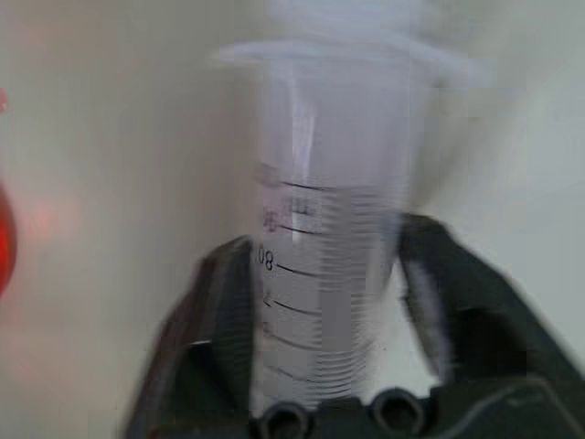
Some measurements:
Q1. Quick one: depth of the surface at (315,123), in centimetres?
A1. 7.4 centimetres.

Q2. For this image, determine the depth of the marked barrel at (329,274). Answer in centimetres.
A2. The marked barrel at (329,274) sits about 8.5 centimetres away.

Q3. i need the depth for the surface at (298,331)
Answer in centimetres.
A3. Somewhere near 9.0 centimetres.

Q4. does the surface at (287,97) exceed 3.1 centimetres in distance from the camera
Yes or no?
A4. yes

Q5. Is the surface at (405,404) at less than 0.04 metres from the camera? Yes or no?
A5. no

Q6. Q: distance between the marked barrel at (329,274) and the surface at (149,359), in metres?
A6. That's roughly 0.042 metres.

